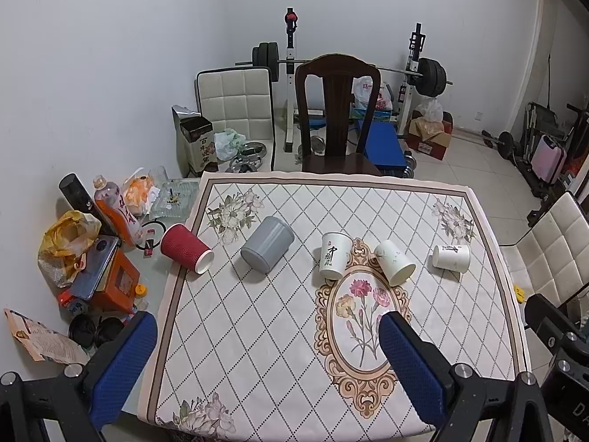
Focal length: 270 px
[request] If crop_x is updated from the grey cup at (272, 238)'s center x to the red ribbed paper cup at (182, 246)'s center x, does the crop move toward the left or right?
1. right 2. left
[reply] 2
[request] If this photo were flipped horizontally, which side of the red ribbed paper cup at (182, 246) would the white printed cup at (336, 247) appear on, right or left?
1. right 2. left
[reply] 2
